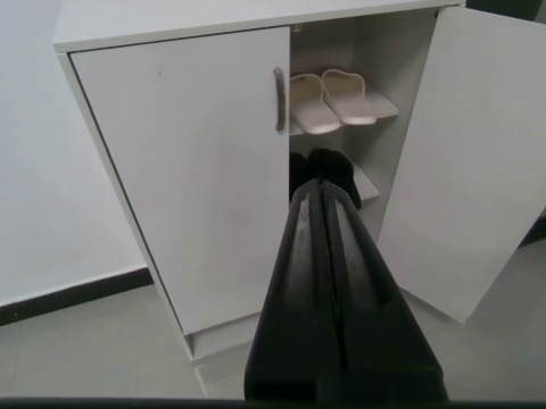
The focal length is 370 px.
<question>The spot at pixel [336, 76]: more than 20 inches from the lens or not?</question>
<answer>yes</answer>
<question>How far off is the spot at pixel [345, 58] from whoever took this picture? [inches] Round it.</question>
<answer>31 inches</answer>
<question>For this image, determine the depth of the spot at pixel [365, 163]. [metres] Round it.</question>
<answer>0.83 metres</answer>
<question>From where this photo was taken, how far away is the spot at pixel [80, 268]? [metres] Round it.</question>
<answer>0.93 metres</answer>
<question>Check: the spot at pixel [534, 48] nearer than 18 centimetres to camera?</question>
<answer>no</answer>
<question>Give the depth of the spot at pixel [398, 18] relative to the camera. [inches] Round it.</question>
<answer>23 inches</answer>
